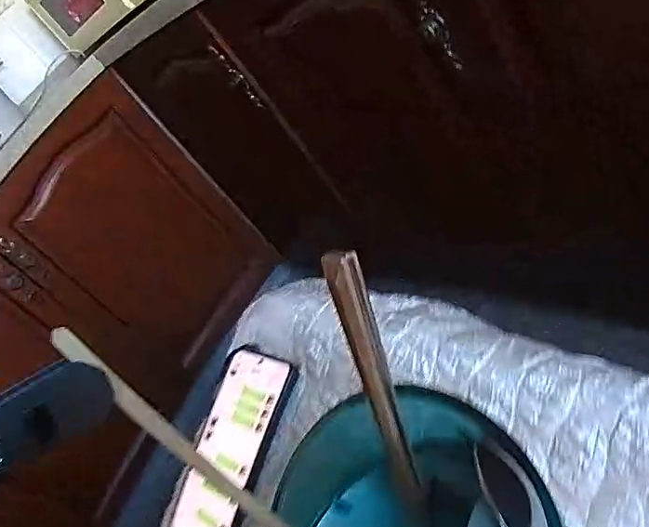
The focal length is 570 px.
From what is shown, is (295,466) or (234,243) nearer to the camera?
(295,466)

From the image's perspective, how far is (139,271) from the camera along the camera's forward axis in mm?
1245

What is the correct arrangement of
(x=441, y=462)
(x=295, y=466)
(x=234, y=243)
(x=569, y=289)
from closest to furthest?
1. (x=441, y=462)
2. (x=295, y=466)
3. (x=569, y=289)
4. (x=234, y=243)

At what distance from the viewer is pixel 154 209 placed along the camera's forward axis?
49.14 inches

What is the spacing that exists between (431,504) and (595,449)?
100 millimetres

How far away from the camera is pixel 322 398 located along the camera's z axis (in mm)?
377

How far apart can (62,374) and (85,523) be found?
1.32 meters

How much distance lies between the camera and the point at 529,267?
2.967 feet

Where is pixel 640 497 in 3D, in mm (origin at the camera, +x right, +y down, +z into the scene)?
(141, 101, 212)

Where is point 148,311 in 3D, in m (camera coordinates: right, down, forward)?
(-0.403, 0.091, 1.272)

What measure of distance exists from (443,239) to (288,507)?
828 mm

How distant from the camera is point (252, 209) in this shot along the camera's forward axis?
133.8cm

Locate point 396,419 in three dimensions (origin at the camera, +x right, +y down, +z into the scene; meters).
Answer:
(0.024, 0.053, 0.189)

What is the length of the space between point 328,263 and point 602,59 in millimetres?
505

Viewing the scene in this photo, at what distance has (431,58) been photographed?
682 millimetres

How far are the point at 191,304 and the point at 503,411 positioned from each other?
1146 millimetres

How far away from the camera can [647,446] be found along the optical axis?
0.22 meters

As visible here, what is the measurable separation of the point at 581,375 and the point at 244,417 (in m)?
0.25

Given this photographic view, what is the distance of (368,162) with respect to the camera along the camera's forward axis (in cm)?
93.9

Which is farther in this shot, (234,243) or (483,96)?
(234,243)

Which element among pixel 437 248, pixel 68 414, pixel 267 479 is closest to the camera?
pixel 68 414

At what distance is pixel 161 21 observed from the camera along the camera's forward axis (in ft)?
2.97

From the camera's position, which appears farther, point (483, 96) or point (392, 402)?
point (483, 96)
